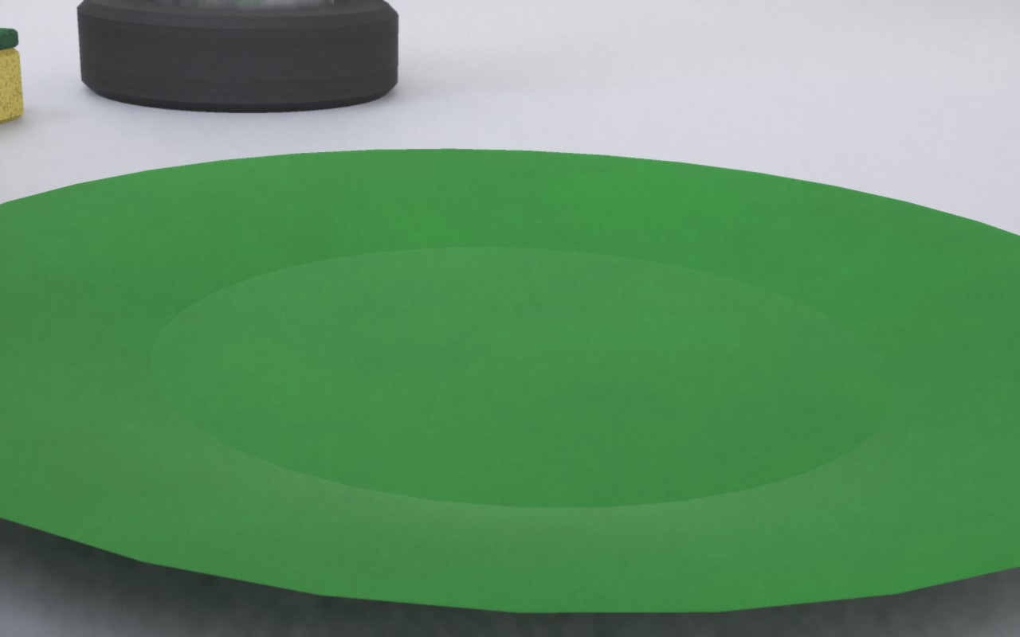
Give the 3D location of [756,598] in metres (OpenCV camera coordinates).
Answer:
(0.026, 0.030, 0.144)

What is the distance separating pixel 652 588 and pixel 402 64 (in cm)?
51.2

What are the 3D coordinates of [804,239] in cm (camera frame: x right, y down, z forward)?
(6.8, -1.8, 31.3)

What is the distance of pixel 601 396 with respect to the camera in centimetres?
23.3

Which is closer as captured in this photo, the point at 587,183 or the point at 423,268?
the point at 423,268

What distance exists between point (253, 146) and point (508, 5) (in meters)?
0.507

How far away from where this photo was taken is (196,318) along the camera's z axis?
0.265 meters

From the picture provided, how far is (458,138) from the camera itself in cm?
46.7

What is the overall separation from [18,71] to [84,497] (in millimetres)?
337

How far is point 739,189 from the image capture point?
0.341 metres

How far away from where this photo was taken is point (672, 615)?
6.84 inches

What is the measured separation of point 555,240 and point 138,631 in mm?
178

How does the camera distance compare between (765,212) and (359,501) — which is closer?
(359,501)

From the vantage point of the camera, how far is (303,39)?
0.493 meters

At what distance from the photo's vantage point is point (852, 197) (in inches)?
13.00

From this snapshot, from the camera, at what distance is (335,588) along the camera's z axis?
14.3 centimetres

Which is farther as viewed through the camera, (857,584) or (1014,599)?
(1014,599)
